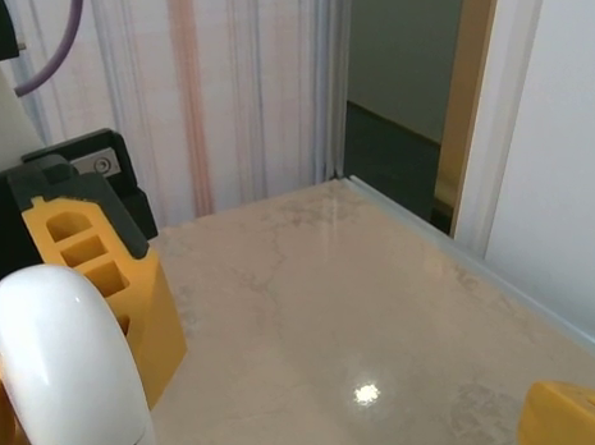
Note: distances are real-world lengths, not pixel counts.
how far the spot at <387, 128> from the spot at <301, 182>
roughly 255.1 cm
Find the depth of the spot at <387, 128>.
roughly 337.5 cm
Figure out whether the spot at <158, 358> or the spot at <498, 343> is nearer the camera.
the spot at <158, 358>
